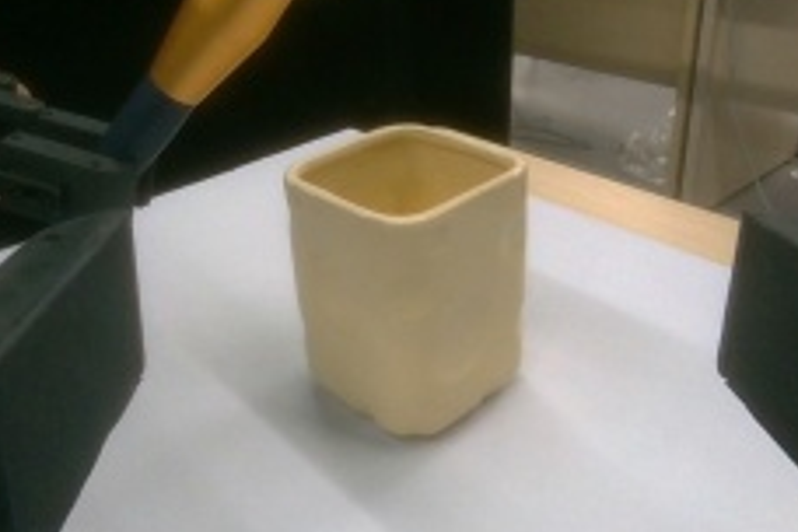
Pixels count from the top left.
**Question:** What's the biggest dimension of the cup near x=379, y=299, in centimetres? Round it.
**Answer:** ~14 cm.

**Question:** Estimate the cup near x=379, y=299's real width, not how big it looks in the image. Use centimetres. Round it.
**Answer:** ~10 cm.

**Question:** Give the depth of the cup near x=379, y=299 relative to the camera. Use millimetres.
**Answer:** ~291 mm.

